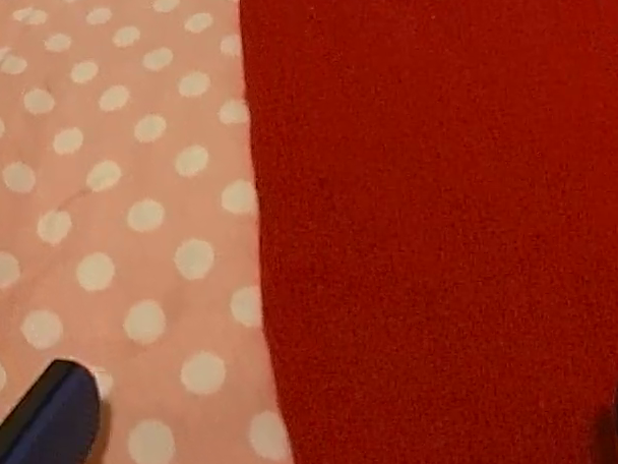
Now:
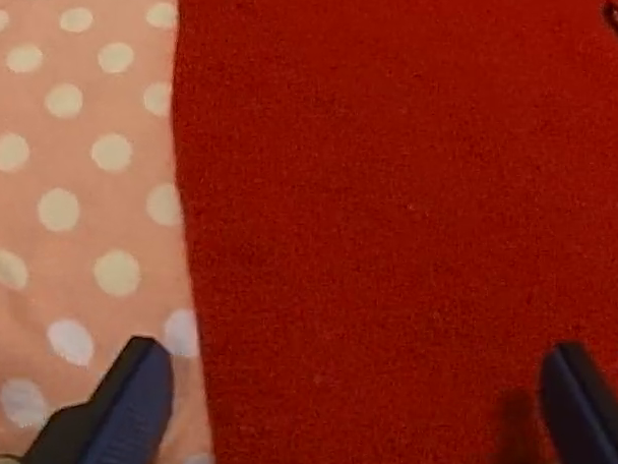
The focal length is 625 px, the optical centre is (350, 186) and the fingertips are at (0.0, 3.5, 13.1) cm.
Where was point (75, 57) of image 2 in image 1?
[149, 257]
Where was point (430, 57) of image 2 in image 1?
[546, 203]
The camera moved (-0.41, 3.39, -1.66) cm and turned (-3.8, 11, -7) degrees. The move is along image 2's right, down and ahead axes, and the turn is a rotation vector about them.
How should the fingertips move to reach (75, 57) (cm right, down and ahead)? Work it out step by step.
In image 1: (149, 257)
Lens distortion: too large to triangulate
Depth ≈ 14.2 cm
Right of the camera ≈ -6.8 cm
Down from the camera ≈ -3.2 cm
From the fingertips = (right, down, depth) − fingertips = (-6.8, -3.2, 14.2) − (0.0, 3.5, 13.1) = (-6.8, -6.7, 1.1) cm
Would the fingertips close on that exact spot? no
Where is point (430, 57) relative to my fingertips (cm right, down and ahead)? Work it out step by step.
In image 1: (546, 203)
Lens distortion: small
Corrected for the turn = (546, 203) rotated by (3.8, -11, 7) degrees = (420, 177)
Disparity in y = 177 − 57 = 120 px
Pixels from centre = 177 − 186 = -9 px
Depth = (focal length × move down − pixels from centre × move ahead) / disparity = (625 × 3.39 − (-9) × (-1.66)) / 120 = (2118.75 − 14.94) / 120 = 2103.81 / 120 = 17.5 cm
Right of the camera = (x − centre x) × depth / focal length = (430 − 350) × 17.5 / 625 = 2.2 cm
Down from the camera = (y − centre y) × depth / focal length = (57 − 186) × 17.5 / 625 = -3.6 cm
From the fingertips = (right, down, depth) − fingertips = (2.2, -3.6, 17.5) − (0.0, 3.5, 13.1) = (2.2, -7.1, 4.4) cm
Would the fingertips close on that exact spot? no
